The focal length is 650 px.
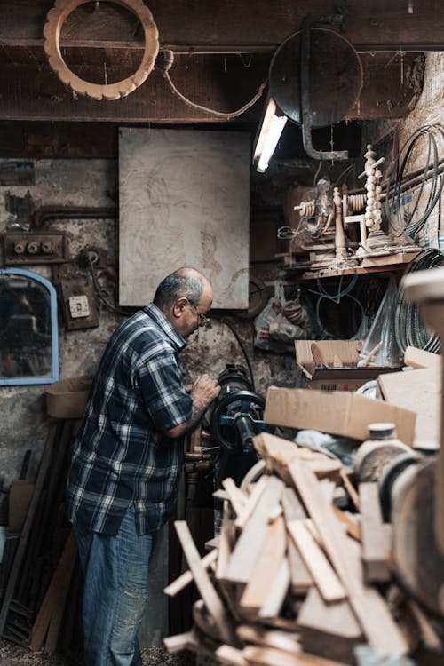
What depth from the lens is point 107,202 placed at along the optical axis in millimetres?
4859

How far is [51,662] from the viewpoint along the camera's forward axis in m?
3.86

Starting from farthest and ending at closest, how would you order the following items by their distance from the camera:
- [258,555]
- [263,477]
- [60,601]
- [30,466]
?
[30,466] → [60,601] → [263,477] → [258,555]

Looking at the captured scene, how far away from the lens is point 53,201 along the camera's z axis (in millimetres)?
4828

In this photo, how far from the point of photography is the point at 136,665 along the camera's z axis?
318 centimetres

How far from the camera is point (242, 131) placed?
15.7ft

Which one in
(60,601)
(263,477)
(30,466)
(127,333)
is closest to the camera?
(263,477)

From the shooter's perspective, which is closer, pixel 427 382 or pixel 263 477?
pixel 263 477

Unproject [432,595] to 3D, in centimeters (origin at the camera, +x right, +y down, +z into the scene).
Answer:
(40, 50, 124)

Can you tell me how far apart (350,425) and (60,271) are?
127 inches

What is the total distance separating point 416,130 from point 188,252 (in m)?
1.93

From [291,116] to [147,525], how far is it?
1978 mm

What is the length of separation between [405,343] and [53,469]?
8.56 feet

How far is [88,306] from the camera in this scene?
4777mm

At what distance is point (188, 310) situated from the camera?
10.5 feet

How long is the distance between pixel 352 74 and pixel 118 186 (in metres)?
2.39

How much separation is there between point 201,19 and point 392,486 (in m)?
2.08

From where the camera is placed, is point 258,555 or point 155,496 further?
point 155,496

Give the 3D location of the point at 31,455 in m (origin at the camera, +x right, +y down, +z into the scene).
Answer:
(-1.41, 0.91, 4.77)

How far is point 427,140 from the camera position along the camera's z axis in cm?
345

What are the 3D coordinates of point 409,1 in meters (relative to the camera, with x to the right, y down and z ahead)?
(0.80, -1.41, 2.75)

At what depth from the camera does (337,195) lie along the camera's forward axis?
400 cm
